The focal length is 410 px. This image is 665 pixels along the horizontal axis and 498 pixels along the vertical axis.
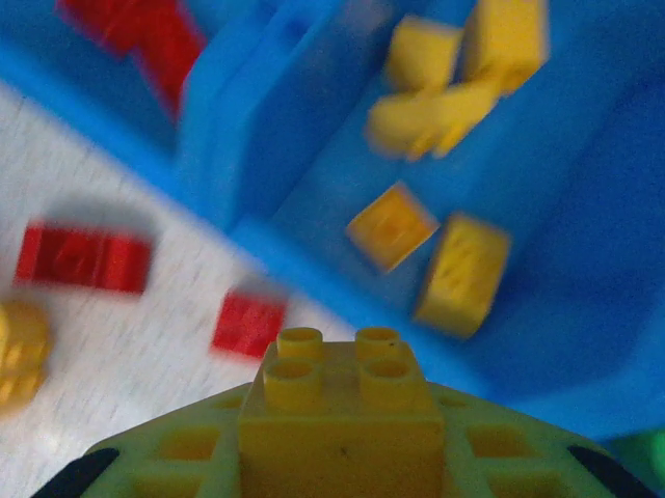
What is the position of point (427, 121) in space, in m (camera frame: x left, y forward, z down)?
(-0.046, 0.200, -0.065)

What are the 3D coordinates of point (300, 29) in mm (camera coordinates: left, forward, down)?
(10, 120, -67)

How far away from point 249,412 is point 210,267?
171mm

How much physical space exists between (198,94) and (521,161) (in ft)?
0.62

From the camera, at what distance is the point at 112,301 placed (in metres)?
0.22

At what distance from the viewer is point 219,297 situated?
22.2 centimetres

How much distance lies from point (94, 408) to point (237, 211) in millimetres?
143

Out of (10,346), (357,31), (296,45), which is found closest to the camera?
(296,45)

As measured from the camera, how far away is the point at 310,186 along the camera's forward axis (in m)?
0.23

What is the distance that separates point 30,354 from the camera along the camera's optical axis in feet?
0.65

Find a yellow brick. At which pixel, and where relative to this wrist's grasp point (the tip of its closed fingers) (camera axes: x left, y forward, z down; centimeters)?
[340,414], offset (0.0, -3.2, -1.0)

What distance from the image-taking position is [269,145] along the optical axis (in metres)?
0.15

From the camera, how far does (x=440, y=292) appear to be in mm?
204

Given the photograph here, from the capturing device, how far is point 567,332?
0.479 ft

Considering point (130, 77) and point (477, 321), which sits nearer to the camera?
point (477, 321)

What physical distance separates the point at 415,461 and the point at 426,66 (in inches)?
7.63

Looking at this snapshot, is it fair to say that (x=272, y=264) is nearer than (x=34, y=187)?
Yes

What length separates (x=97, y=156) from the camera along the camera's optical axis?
22.5 cm
